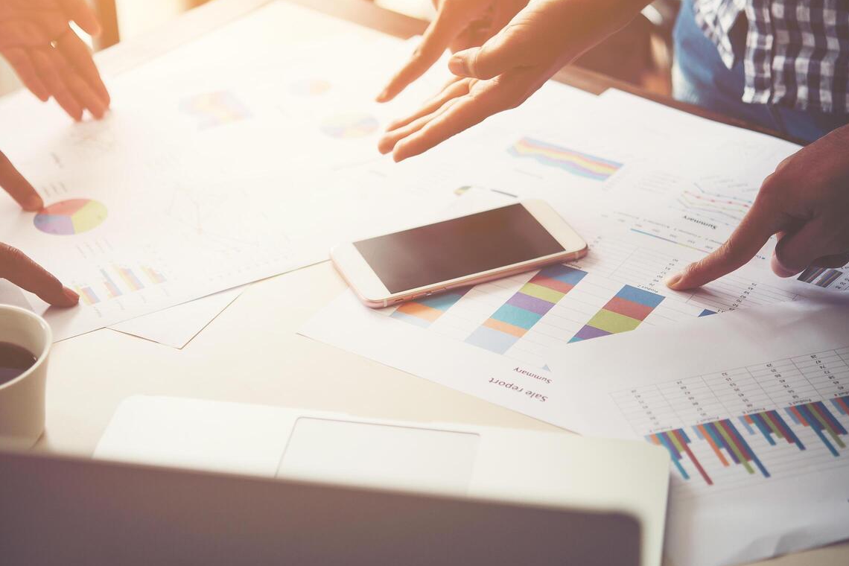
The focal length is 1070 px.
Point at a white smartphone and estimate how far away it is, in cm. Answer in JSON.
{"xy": [457, 253], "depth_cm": 63.5}
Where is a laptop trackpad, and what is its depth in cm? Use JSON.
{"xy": [380, 456], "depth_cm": 50.1}
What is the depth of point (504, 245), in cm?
64.0
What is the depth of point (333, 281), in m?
0.632
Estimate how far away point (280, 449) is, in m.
0.511
